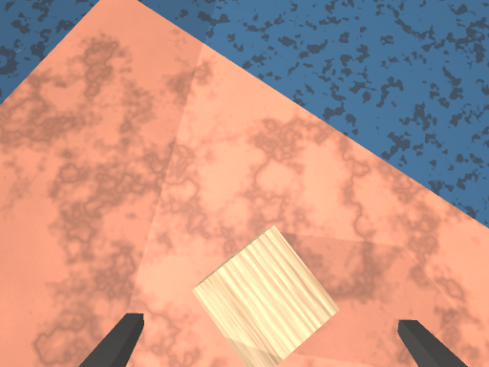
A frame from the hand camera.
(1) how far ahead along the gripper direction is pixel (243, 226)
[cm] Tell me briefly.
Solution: Around 6 cm forward.
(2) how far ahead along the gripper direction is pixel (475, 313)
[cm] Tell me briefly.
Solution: Around 5 cm forward.
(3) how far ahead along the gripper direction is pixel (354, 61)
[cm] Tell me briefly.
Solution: Around 11 cm forward.
